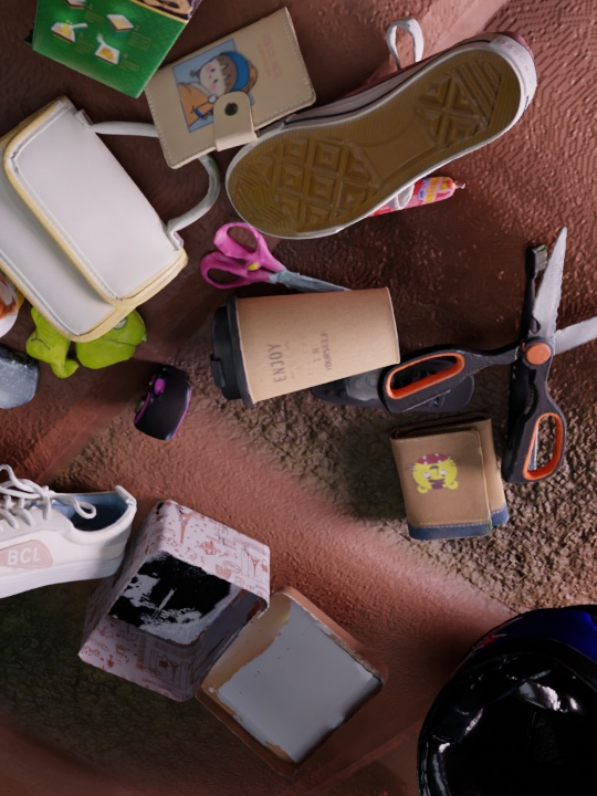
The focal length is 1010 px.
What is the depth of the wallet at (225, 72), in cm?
71.5
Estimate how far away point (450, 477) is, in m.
0.886
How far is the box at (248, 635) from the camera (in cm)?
98.7
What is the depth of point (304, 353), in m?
0.760
